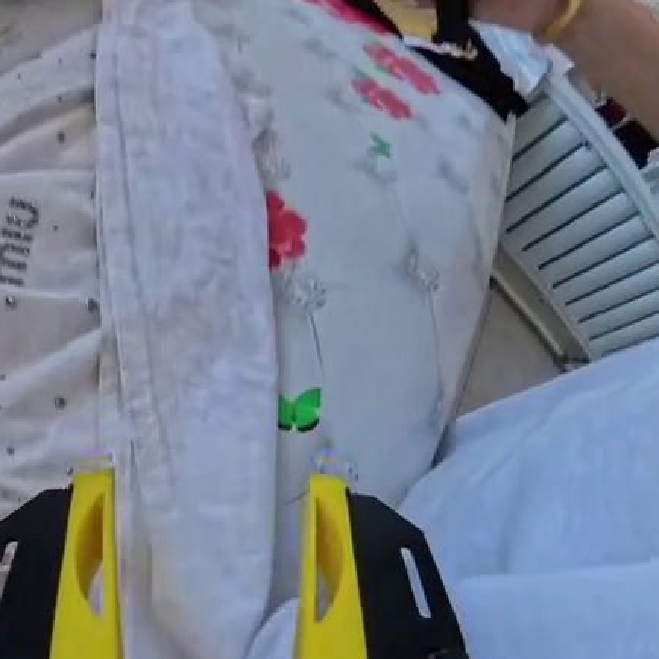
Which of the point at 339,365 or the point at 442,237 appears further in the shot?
the point at 442,237

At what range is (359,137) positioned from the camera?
1.462ft

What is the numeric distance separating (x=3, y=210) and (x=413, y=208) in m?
0.34

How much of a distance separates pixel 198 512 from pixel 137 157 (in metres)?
0.23

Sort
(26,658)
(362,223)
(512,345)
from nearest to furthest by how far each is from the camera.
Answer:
(26,658)
(362,223)
(512,345)

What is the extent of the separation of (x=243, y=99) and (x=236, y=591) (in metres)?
0.40

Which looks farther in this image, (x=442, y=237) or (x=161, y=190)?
(x=442, y=237)

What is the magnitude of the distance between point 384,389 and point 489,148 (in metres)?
0.54

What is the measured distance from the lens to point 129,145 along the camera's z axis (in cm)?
26.7

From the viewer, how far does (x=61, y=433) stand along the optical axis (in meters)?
0.17

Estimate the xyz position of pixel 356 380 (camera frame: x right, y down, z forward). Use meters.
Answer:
(0.018, 0.033, 0.287)

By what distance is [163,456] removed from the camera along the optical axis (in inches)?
7.49

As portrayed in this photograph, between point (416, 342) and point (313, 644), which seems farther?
point (416, 342)

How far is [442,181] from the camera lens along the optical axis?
1.610ft

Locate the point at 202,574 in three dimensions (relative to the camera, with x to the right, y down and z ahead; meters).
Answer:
(-0.057, 0.114, 0.173)

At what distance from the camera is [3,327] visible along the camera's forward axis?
0.576 feet

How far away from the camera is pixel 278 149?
1.199 feet

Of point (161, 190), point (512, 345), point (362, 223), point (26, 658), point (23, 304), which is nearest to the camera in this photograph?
point (26, 658)

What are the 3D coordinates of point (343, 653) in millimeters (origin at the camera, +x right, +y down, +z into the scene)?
(6, 56, 62)

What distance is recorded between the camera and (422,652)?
65 millimetres

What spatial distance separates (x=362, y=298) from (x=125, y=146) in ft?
0.64

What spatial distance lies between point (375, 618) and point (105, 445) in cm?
16.0

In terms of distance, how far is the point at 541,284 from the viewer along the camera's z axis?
6.392 ft
